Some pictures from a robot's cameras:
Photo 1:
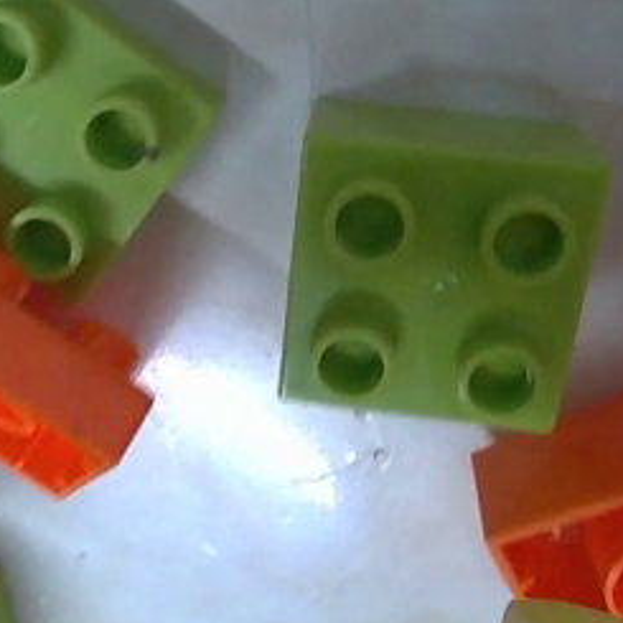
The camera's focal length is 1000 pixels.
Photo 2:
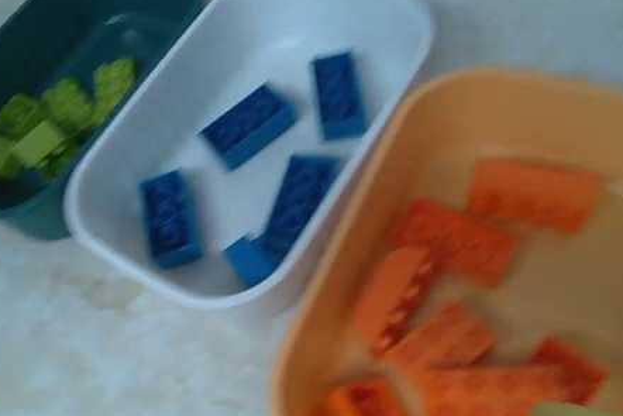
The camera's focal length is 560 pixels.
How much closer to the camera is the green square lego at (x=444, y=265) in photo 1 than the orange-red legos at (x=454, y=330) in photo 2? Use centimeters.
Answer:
18.7
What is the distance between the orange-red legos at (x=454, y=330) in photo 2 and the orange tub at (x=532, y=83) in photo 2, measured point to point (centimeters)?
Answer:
14.2
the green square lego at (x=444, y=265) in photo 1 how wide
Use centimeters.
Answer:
3.1
